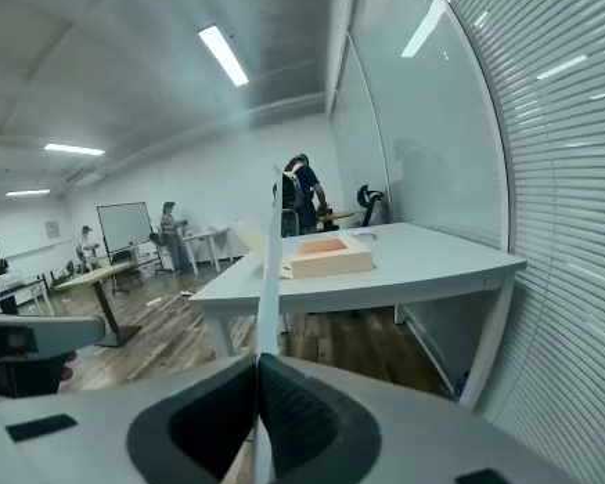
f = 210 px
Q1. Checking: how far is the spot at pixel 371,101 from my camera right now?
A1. 1520 millimeters.

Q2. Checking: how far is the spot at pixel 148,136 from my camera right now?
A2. 3509 millimeters.

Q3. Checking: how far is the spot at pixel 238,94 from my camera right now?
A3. 3481 millimeters.

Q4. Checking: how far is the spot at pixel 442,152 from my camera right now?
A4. 878 millimeters.

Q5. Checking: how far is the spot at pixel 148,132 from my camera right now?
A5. 3385 millimeters.

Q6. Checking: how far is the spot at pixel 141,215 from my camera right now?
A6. 3666 millimeters.

